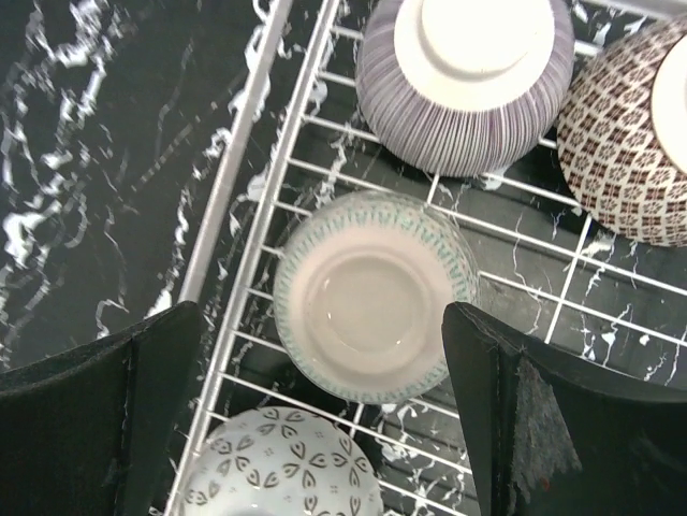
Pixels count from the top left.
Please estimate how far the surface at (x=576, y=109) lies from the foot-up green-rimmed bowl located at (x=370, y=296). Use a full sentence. The direct distance between the surface at (x=576, y=109) and the foot-up green-rimmed bowl located at (x=370, y=296) works out to 14.1 cm.
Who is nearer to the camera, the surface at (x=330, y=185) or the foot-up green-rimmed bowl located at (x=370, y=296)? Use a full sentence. Comparing the surface at (x=330, y=185) with the foot-up green-rimmed bowl located at (x=370, y=296), the nearer to the camera is the foot-up green-rimmed bowl located at (x=370, y=296).
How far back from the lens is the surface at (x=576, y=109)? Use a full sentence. The z-distance from the camera to the surface at (x=576, y=109) is 20.8 cm.
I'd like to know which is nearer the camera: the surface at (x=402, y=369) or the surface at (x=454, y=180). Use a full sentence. Between the surface at (x=402, y=369) and the surface at (x=454, y=180), the one that comes first in depth is the surface at (x=402, y=369).
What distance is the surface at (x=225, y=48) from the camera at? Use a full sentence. From the viewpoint of this photo, the surface at (x=225, y=48) is 29.3 cm away.
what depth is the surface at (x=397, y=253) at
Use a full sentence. The camera is separated from the surface at (x=397, y=253) by 17.8 cm.
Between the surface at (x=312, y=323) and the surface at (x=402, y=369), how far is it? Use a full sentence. From the surface at (x=402, y=369) to the surface at (x=312, y=323) it is 4.5 cm.
